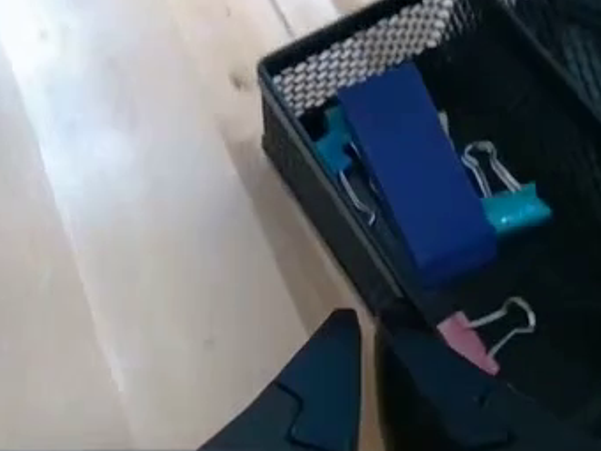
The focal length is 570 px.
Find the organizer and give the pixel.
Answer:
(327, 57)

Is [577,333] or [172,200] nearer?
[577,333]

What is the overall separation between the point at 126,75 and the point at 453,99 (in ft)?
0.28

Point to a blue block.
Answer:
[416, 172]

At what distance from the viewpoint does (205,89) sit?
15.3cm

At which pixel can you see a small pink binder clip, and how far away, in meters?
[483,336], 0.119 meters

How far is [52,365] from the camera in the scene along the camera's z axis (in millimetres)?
129

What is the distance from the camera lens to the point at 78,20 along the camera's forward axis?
0.521 ft

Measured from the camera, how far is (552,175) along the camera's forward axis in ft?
0.42

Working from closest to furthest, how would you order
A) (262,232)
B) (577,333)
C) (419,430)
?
(419,430)
(577,333)
(262,232)

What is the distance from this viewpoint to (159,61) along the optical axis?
155 mm

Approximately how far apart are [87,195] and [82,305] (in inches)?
1.07

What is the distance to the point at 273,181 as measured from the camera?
145 mm

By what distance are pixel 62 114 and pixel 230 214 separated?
51mm

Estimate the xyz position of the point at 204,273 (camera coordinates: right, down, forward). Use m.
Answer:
(-0.022, 0.011, 0.137)

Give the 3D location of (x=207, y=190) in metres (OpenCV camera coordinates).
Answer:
(-0.023, -0.009, 0.144)

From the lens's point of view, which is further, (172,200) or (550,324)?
(172,200)

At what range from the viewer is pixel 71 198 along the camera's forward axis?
0.466ft

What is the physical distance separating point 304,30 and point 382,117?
1.86 inches

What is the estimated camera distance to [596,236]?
12.4cm
